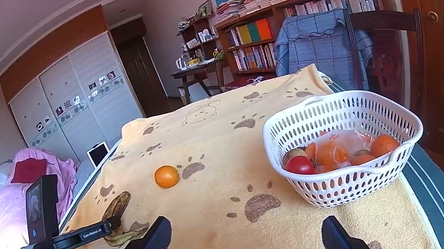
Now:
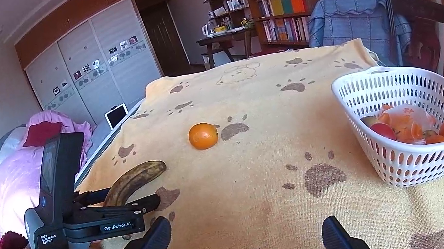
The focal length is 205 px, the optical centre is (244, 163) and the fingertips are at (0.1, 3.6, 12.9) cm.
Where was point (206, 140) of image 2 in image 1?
[168, 180]
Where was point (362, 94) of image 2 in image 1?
[298, 126]
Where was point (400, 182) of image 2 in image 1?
[328, 203]
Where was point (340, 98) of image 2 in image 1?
[268, 138]
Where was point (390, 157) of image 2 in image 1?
[306, 187]
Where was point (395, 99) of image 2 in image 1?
[332, 124]
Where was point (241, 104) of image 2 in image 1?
[199, 145]
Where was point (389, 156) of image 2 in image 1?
[305, 187]
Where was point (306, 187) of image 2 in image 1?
[245, 215]
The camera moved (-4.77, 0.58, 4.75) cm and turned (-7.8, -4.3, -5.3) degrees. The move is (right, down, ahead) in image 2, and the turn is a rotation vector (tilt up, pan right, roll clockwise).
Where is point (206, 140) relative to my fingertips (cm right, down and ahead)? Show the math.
In image 1: (168, 180)
Lens distortion: too large to triangulate
Depth by eye ~ 27.8 cm
Right of the camera ~ -5.3 cm
Down from the camera ~ -3.3 cm
Offset = (right, down, depth) - fingertips = (-5.3, -3.3, 27.8) - (0.1, 3.6, 12.9) = (-5.4, -6.9, 14.9) cm
If I closed now, would that point be between the fingertips? no
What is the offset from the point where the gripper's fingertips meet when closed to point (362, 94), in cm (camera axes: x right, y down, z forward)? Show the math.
In image 1: (298, 126)
Lens distortion: too large to triangulate
Depth by eye ~ 21.9 cm
Right of the camera ~ 15.1 cm
Down from the camera ~ -8.9 cm
Offset = (right, down, depth) - fingertips = (15.1, -8.9, 21.9) - (0.1, 3.6, 12.9) = (15.0, -12.5, 9.0) cm
If I closed now, would that point be between the fingertips? no
